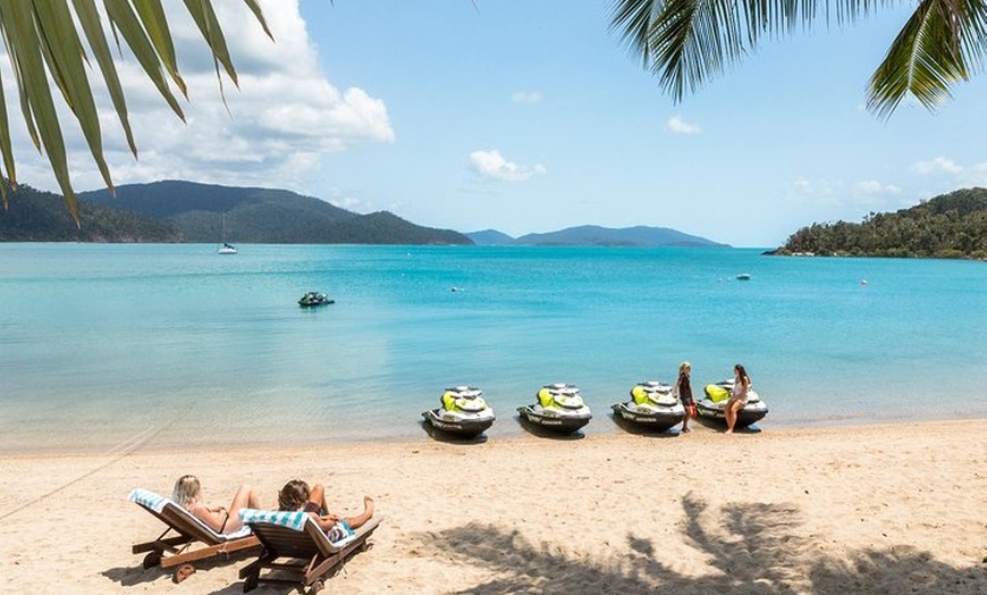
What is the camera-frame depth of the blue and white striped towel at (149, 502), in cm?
620.7
